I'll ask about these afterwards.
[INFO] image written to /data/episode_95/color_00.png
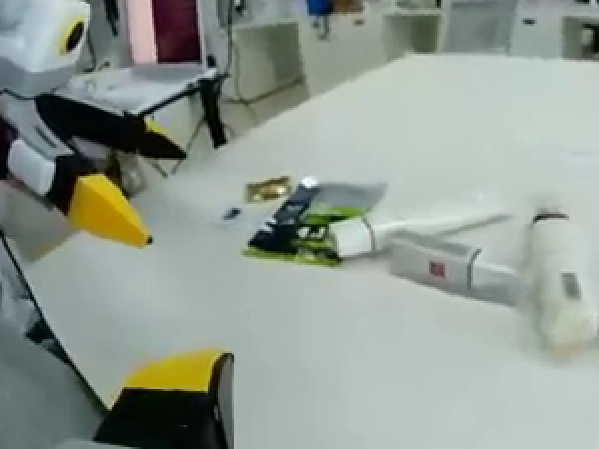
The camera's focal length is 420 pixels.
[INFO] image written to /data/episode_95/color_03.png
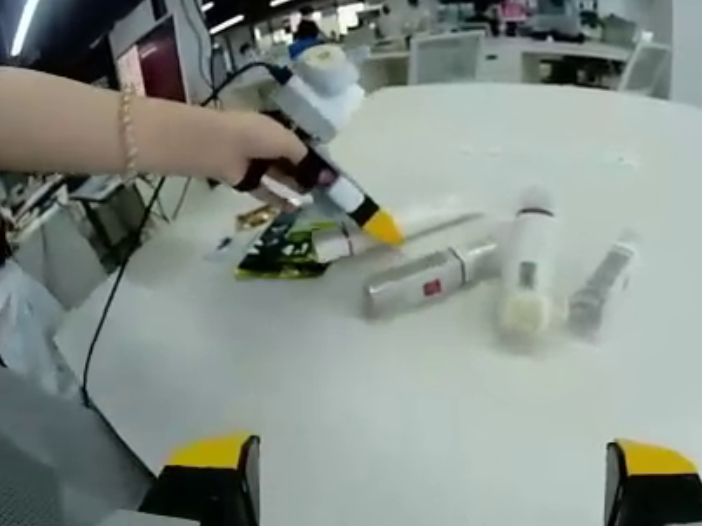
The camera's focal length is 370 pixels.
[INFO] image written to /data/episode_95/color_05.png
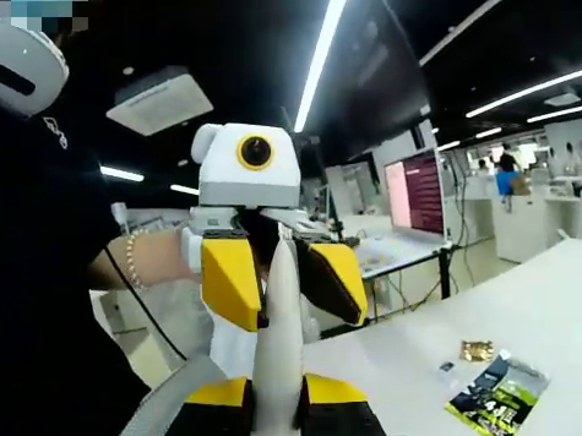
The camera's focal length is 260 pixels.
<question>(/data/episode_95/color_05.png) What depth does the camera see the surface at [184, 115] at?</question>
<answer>111.1 inches.</answer>
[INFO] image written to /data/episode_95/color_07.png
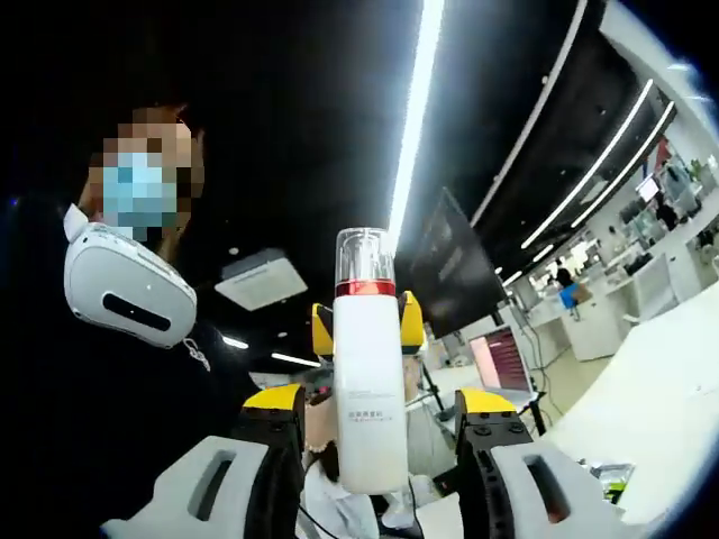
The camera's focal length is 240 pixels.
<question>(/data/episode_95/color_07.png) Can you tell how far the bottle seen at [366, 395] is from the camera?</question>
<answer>4.3 inches.</answer>
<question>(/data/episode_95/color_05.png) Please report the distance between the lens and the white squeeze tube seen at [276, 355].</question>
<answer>3.4 inches.</answer>
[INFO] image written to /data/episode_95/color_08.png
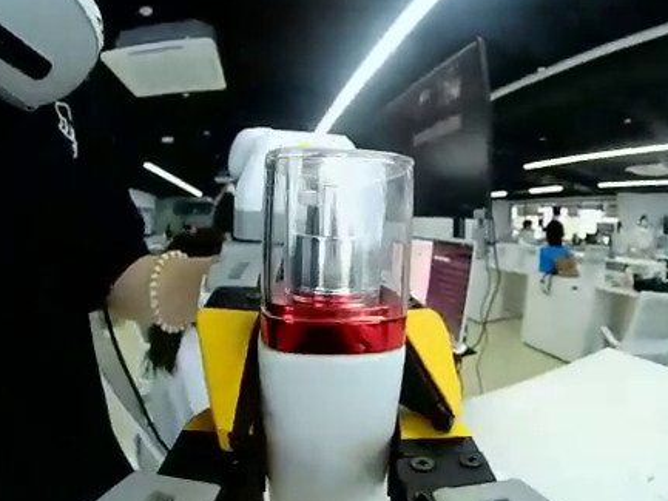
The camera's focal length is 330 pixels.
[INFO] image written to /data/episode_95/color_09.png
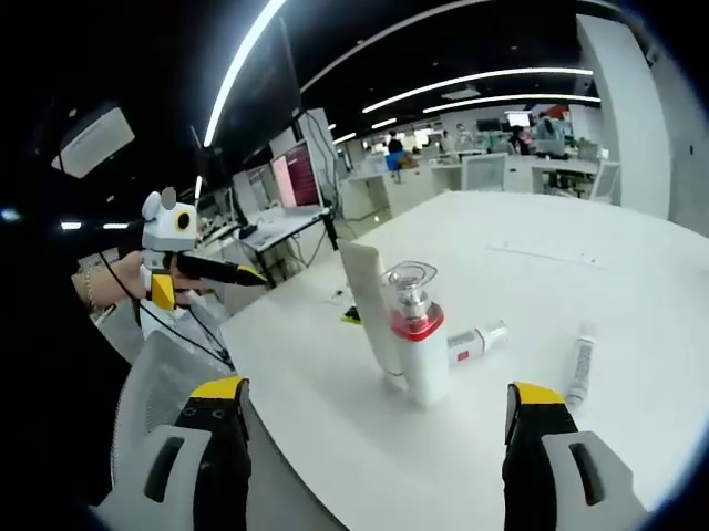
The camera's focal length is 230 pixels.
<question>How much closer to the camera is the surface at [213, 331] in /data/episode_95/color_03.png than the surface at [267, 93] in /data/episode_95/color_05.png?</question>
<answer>117.8 inches.</answer>
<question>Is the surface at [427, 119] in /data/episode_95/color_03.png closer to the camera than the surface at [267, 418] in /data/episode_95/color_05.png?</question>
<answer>No.</answer>
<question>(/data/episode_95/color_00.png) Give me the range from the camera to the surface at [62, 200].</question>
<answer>8.2 inches.</answer>
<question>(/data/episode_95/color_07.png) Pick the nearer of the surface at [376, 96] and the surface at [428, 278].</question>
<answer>The surface at [428, 278].</answer>
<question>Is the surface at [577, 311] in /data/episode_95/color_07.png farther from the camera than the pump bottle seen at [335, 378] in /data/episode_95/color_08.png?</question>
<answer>Yes.</answer>
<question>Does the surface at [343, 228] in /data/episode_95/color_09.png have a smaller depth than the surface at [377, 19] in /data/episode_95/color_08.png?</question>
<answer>No.</answer>
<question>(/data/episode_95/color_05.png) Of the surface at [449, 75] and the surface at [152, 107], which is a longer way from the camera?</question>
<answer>The surface at [449, 75].</answer>
